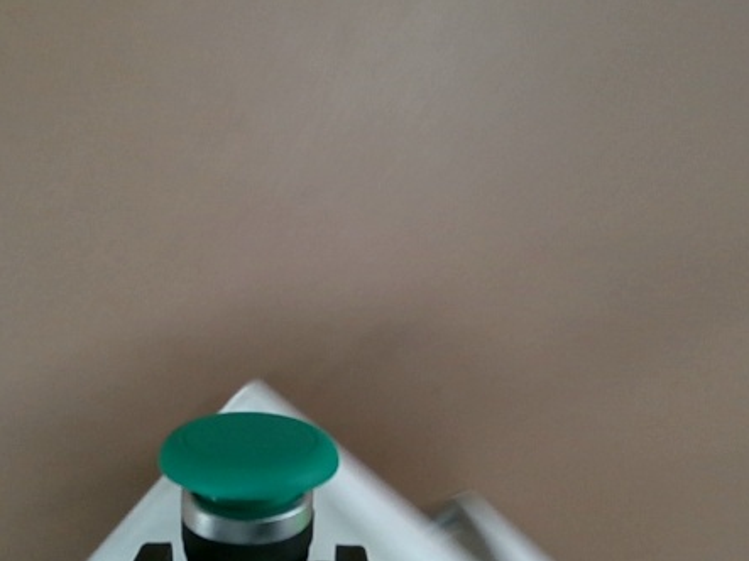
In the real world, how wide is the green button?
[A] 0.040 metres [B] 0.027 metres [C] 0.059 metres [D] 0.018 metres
A

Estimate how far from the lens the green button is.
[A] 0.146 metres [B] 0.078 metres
A

